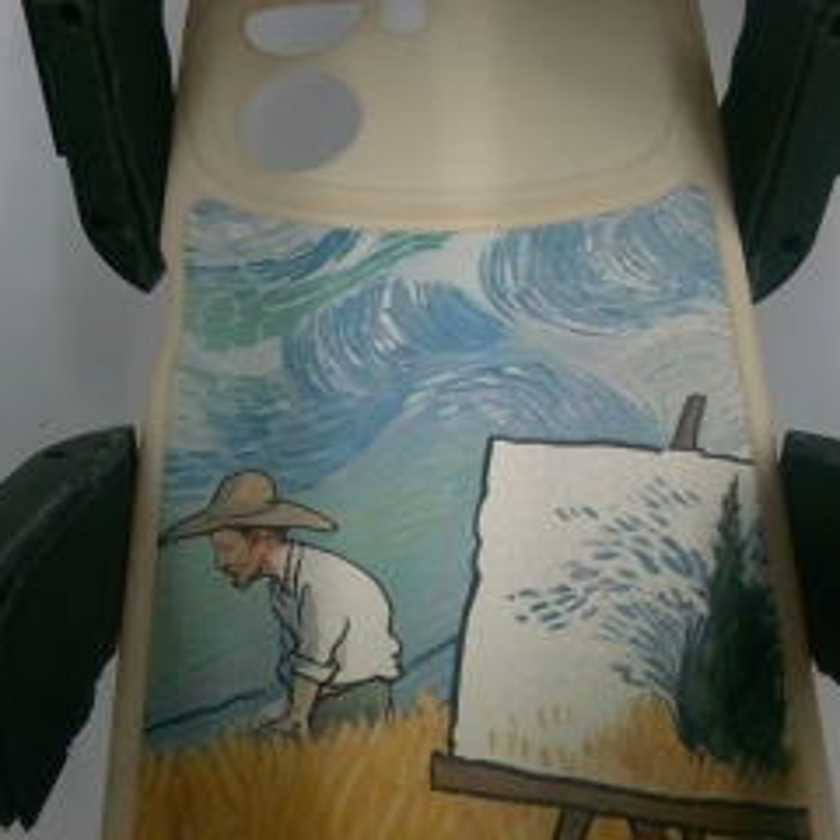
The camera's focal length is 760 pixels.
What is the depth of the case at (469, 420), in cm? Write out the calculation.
True size ≈ 7.0 cm
Opposite edges: (145, 420), (768, 420)
Size in the image = 768 - 145 = 623 px
Distance = focal length * true size / size in the image = 760 * 7.0 / 623 = 8.5 cm
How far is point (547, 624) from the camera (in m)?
0.08
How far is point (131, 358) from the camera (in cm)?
21.7
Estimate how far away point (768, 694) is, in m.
0.08
